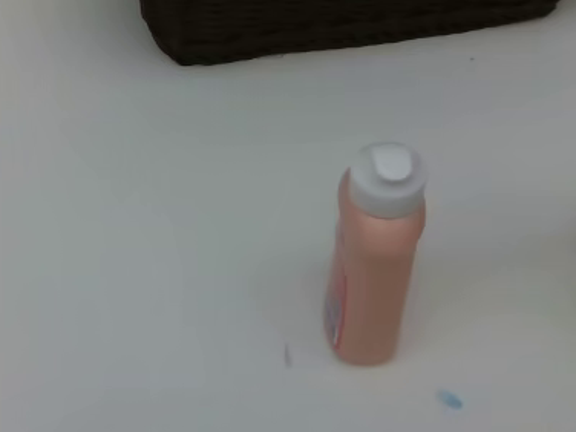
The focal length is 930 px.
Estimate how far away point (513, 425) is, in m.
0.40
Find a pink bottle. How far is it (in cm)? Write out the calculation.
Pixel: (383, 189)
Edge pixels: (336, 249), (412, 258)
Span in pixels = √((412 - 336)² + (258 - 249)²) = 77 px
Physical span ≈ 3.0 cm
Distance = focal length · physical span / span in pixels = 930 · 3.0 / 77 = 36.2 cm
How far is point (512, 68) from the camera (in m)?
0.55
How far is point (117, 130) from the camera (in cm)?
53.2
